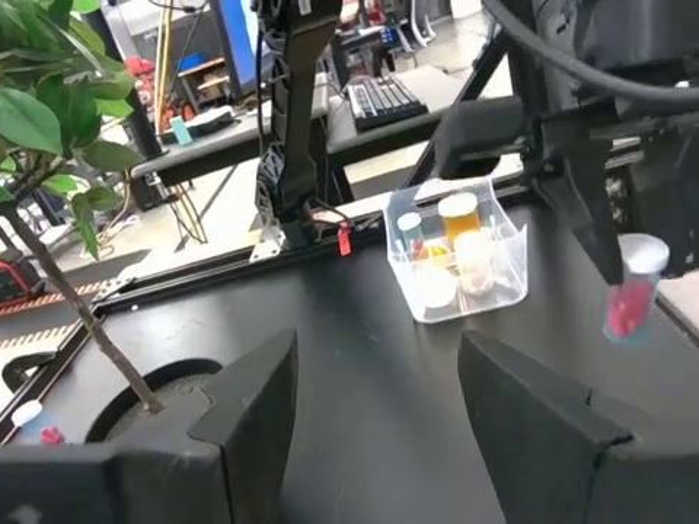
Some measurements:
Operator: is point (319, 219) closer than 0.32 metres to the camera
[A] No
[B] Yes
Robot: [A] No
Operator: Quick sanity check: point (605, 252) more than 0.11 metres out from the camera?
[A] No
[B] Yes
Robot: [B] Yes
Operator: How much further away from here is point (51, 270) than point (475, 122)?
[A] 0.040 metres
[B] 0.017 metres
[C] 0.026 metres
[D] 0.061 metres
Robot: [A] 0.040 metres
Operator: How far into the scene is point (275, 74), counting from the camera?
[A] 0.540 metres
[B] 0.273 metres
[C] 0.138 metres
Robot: [A] 0.540 metres
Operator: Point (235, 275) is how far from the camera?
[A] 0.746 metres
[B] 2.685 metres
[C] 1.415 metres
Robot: [A] 0.746 metres
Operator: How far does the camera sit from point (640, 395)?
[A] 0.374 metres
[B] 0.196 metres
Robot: [A] 0.374 metres
